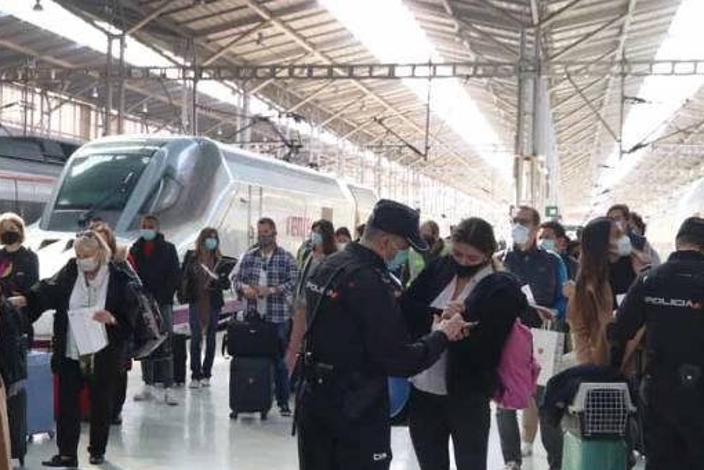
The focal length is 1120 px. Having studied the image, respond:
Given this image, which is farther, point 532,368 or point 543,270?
point 543,270

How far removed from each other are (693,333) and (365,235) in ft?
4.96

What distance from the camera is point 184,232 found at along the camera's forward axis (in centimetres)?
1365

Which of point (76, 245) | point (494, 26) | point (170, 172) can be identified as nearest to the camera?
point (76, 245)

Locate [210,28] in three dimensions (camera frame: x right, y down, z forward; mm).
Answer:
(-3411, -4975, 26938)

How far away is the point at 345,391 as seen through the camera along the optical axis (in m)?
4.09

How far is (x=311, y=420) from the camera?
417 centimetres

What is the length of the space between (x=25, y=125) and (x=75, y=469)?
27.6m

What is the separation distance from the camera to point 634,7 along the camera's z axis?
82.6 ft

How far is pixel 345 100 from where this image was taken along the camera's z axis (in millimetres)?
38059

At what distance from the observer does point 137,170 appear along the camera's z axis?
13528mm

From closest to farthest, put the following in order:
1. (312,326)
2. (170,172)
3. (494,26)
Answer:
1. (312,326)
2. (170,172)
3. (494,26)

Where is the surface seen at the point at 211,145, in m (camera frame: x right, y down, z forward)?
(-1.88, -1.20, 14.97)

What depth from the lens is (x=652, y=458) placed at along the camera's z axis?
5029 millimetres

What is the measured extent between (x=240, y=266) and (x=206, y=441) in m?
1.92

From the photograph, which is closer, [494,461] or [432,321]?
[432,321]

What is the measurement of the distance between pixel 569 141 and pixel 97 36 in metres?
29.0

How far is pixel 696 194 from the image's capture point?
16.7 metres

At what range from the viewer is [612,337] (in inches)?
205

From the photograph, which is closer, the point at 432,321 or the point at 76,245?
the point at 432,321

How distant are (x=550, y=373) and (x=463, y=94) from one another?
3070cm

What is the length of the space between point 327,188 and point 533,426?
45.0ft

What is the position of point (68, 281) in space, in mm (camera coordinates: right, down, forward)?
(-1779, 290, 6898)
